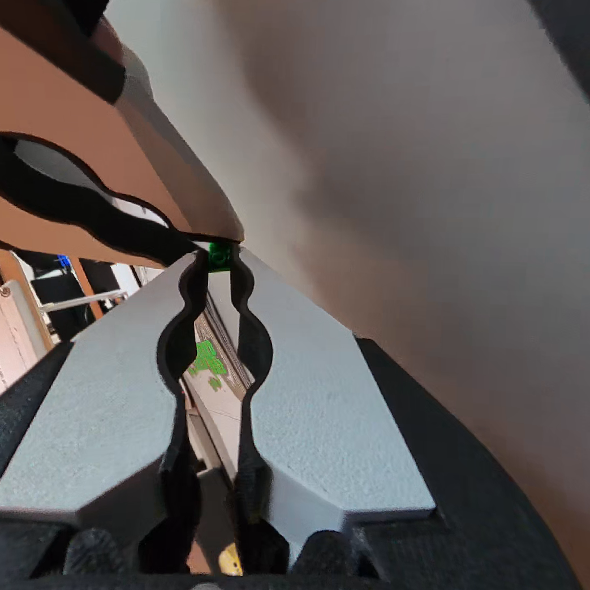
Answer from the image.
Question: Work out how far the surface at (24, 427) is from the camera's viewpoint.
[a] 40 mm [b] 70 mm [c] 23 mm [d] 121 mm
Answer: [b] 70 mm

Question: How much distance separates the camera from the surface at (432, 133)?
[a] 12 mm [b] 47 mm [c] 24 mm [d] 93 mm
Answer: [d] 93 mm

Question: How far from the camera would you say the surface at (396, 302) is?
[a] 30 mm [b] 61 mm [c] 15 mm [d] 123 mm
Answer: [d] 123 mm

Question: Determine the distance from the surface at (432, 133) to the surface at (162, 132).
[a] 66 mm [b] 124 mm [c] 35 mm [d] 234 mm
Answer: [a] 66 mm

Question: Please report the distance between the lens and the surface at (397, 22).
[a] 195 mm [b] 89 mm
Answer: [b] 89 mm

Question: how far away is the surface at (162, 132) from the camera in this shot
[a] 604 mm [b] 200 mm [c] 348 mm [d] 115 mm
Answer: [d] 115 mm

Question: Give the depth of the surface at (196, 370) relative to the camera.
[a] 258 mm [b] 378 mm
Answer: [b] 378 mm

